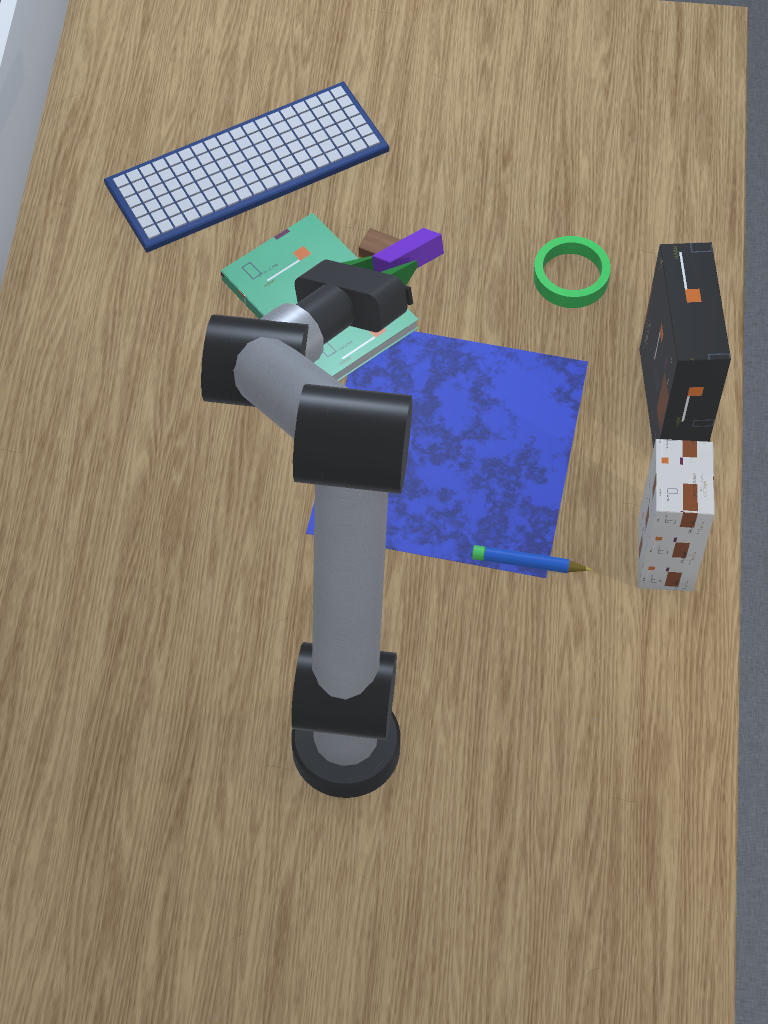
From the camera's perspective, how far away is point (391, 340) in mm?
2608

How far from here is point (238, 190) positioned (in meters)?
2.718

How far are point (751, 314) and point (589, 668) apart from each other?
1319mm

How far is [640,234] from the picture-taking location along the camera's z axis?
270.6 cm

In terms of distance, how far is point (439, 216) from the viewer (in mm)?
2719

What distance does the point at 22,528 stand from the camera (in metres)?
2.480

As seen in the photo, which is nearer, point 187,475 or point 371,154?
point 187,475

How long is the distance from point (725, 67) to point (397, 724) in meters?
1.101

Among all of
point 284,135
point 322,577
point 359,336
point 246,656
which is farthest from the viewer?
point 284,135

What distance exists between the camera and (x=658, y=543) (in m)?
2.347

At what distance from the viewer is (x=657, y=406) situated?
249.4 centimetres

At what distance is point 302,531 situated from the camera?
2.479m

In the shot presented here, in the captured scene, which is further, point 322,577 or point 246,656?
point 246,656

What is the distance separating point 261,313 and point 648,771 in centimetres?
76.2

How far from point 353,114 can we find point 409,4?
23.0 centimetres

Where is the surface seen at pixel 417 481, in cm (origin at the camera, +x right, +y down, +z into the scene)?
(4.1, -3.7, 251.4)

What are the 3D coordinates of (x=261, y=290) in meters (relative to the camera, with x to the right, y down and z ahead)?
(-0.156, -0.281, 2.633)
